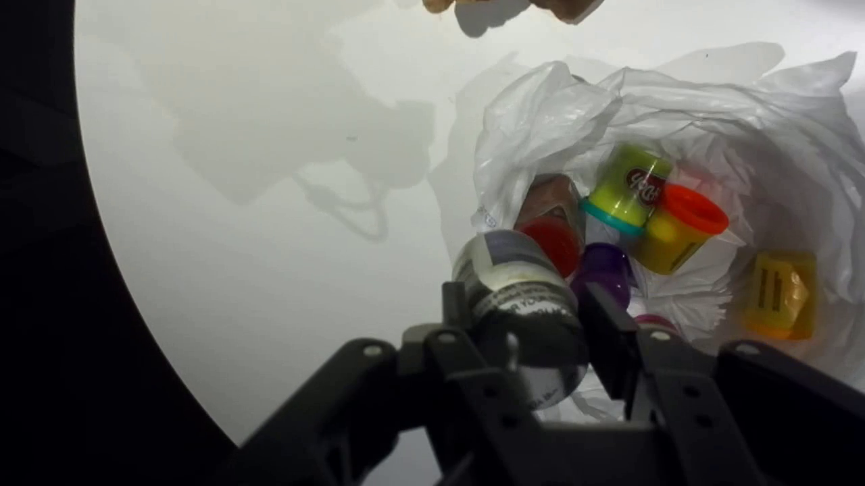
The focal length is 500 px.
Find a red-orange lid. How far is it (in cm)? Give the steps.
Pixel: (686, 203)
Endpoints: (662, 193), (727, 226)
Apparent size = √((727 - 662)² + (226 - 193)²) = 73 px
Physical size ≈ 4.9 cm
Distance = focal length × physical size / apparent size = 500 × 4.9 / 73 = 33.6 cm
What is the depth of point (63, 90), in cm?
140.5
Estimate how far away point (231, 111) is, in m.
0.470
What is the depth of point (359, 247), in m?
0.490
